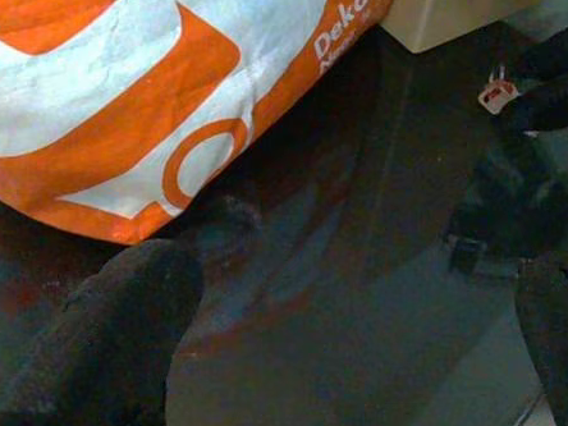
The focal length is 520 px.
Query: Please compute the straight-line distance between the surface at x=401, y=94 and the surface at x=456, y=299. (Unit: m)
Result: Roughly 0.150 metres in a straight line.
Query: From the camera's viewpoint, is the surface at x=306, y=17 closer in than the surface at x=141, y=363?
Result: nope
Query: How far away does the surface at x=456, y=299 sit from the point where this was shot (m)?
Result: The camera is 0.275 metres from the surface at x=456, y=299.
Query: If you measured straight from the surface at x=28, y=21 to the surface at x=315, y=352 with a ruler, what would you get (m)?
Result: Close to 0.186 metres.
